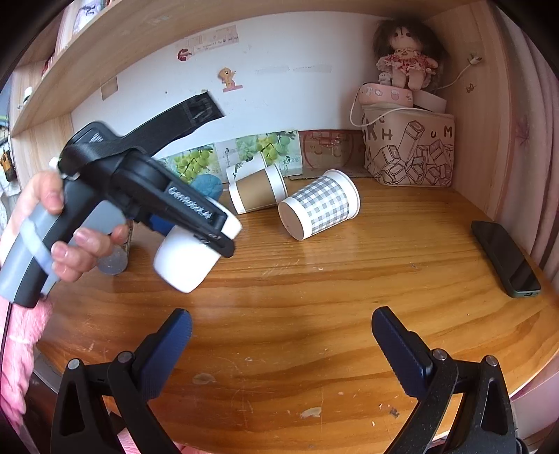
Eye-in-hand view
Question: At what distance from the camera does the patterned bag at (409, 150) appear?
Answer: 13.2 inches

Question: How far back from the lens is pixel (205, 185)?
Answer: 13.6 inches

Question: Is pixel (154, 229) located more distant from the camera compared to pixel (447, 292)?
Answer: yes

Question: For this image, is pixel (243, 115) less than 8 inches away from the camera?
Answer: no

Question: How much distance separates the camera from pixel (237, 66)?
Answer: 14.6 inches

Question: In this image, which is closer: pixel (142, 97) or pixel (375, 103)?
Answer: pixel (375, 103)

